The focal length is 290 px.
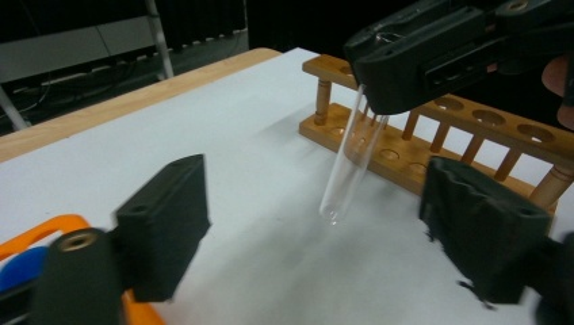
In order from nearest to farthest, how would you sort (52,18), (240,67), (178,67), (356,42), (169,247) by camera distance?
(169,247) < (356,42) < (240,67) < (52,18) < (178,67)

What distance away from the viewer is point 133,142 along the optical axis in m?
0.327

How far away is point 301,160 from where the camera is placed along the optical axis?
1.014ft

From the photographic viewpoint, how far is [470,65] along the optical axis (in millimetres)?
94

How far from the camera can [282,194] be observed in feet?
0.892

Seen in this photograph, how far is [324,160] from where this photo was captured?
310 mm

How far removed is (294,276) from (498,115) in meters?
0.195

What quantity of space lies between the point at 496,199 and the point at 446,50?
0.052 m

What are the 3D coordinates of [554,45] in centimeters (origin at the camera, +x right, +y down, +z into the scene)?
(7.5, -3.3, 8.2)

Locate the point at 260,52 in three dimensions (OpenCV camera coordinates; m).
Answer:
(-0.054, -0.224, 0.593)

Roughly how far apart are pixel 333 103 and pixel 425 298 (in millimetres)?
241

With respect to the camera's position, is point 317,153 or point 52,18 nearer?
point 317,153

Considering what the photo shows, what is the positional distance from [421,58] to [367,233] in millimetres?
173

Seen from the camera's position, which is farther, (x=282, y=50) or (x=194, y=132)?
(x=282, y=50)

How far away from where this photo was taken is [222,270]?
214 millimetres

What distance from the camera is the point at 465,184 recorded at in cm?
7.4

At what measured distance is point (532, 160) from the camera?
0.313 meters
